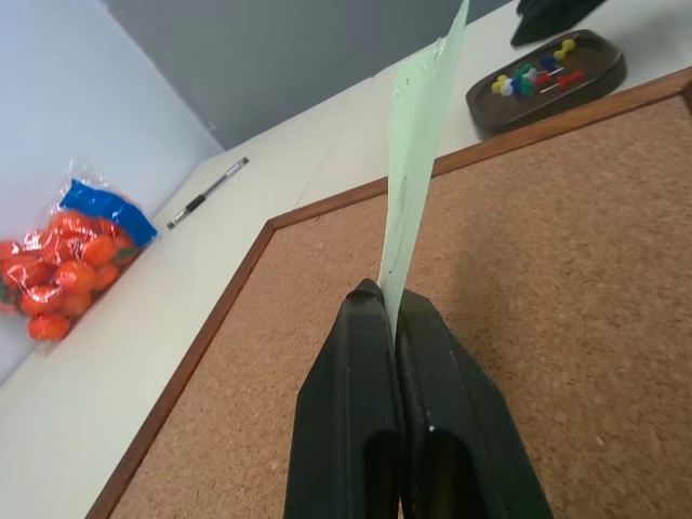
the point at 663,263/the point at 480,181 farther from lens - the point at 480,181
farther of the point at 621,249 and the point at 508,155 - the point at 508,155
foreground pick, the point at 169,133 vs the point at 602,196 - the point at 602,196
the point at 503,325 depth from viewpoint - 15.5 cm
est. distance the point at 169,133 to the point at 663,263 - 80.2 cm
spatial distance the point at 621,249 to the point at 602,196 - 3.2 cm
